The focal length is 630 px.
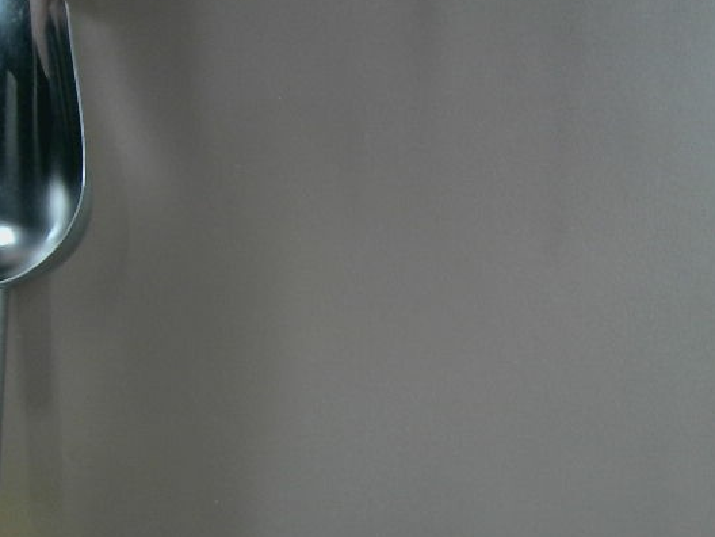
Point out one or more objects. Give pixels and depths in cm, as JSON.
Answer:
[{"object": "metal scoop", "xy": [7, 136], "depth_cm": 31.4}]

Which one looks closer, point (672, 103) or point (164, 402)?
point (672, 103)

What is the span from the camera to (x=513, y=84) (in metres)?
0.317

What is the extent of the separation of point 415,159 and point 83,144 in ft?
0.522

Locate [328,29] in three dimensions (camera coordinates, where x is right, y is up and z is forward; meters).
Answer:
(-0.015, 0.121, 0.319)

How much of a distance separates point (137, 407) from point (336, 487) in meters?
0.117

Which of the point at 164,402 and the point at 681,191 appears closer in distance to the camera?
the point at 681,191

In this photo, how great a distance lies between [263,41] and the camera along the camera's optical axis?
1.054ft

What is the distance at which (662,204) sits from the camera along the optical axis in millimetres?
319

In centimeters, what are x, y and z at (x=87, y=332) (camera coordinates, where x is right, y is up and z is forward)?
(-14.5, -3.5, 34.3)

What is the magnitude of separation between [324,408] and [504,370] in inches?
3.91

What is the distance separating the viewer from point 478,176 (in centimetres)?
32.2

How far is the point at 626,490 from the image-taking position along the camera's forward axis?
336 mm

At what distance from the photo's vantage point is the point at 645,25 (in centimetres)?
31.0

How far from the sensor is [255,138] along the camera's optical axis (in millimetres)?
327

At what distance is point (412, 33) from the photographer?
0.317 m

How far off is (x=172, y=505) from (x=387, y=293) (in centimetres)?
16.8
